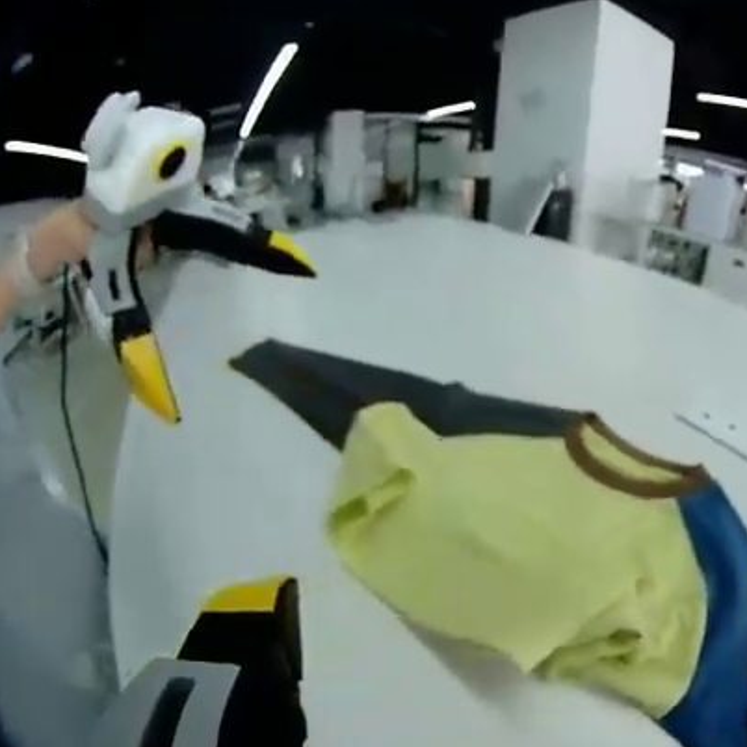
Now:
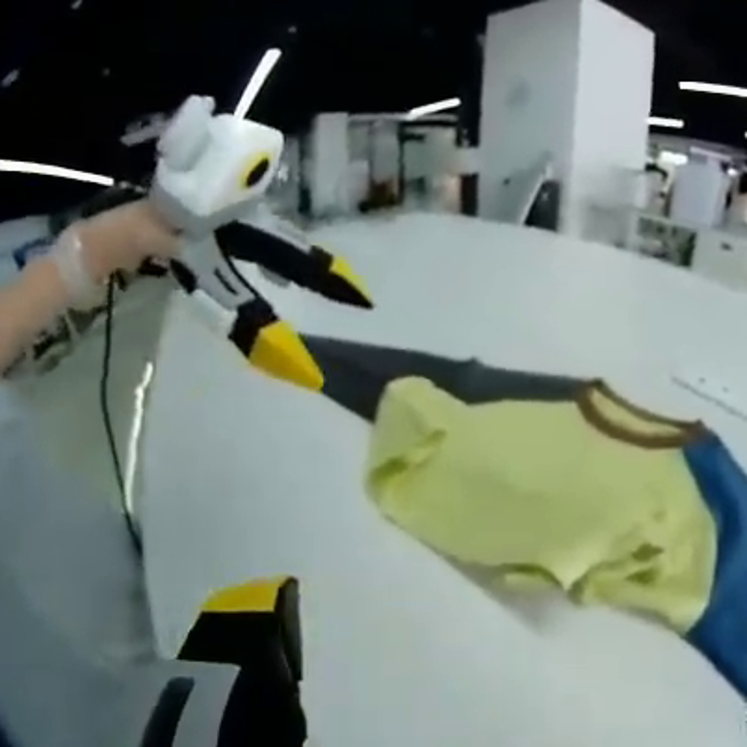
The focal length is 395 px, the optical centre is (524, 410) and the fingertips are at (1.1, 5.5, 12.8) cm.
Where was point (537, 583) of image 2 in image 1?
[502, 656]
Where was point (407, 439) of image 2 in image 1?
[371, 478]
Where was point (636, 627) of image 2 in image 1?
[608, 710]
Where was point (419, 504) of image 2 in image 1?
[379, 555]
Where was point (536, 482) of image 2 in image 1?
[511, 534]
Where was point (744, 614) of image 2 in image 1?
[730, 696]
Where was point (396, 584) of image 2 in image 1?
[349, 644]
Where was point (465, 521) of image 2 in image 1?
[428, 578]
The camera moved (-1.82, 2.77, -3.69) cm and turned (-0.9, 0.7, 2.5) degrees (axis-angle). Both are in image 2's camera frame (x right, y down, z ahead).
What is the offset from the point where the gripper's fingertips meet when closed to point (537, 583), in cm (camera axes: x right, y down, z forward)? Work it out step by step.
In image 1: (502, 656)
Lens distortion: too large to triangulate
Depth by eye ~ 23.1 cm
Right of the camera ~ 0.8 cm
Down from the camera ~ 10.9 cm
Offset = (right, down, depth) - fingertips = (0.8, 10.9, 23.1) - (1.1, 5.5, 12.8) = (-0.3, 5.4, 10.3) cm
Between the fingers? no
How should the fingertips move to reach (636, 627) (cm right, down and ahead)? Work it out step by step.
In image 1: (608, 710)
Lens distortion: too large to triangulate
Depth by eye ~ 20.9 cm
Right of the camera ~ 6.8 cm
Down from the camera ~ 13.3 cm
Offset = (right, down, depth) - fingertips = (6.8, 13.3, 20.9) - (1.1, 5.5, 12.8) = (5.7, 7.8, 8.1) cm
Between the fingers? no
